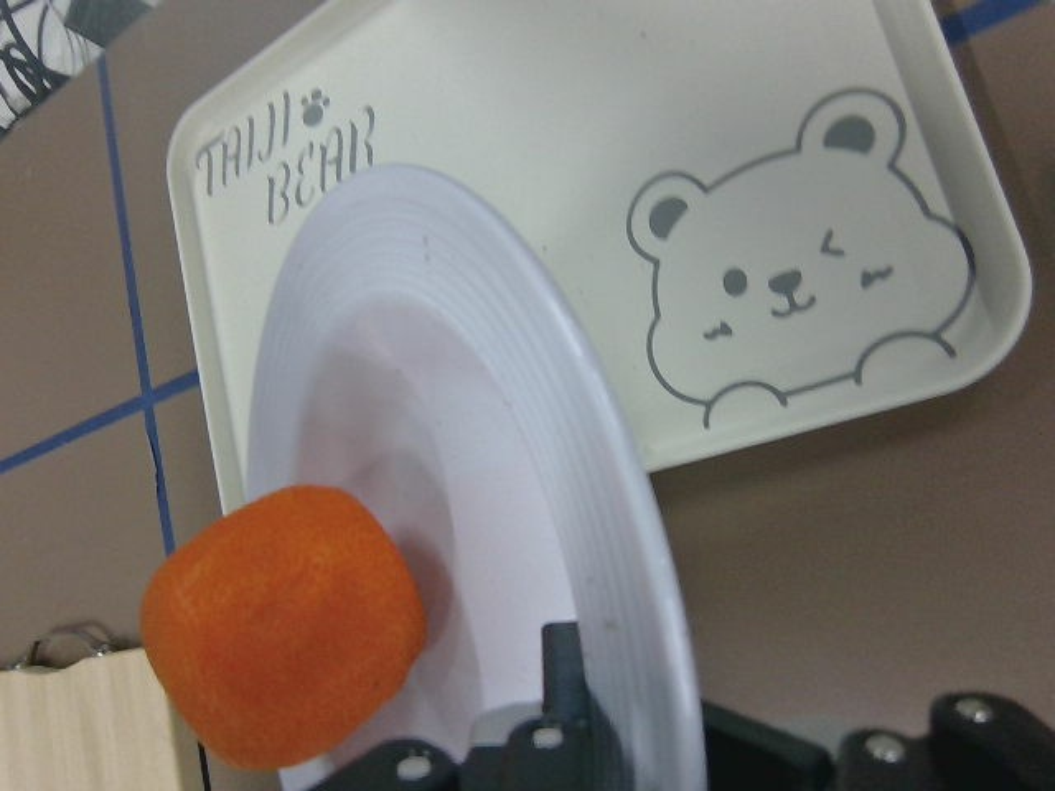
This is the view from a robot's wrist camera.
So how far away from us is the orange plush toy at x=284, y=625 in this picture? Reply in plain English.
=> It's about 7.5 inches away.
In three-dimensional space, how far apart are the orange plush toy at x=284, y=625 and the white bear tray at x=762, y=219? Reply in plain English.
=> That's roughly 8.3 inches.
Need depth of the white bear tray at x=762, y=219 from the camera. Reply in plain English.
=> It's 11.1 inches away.
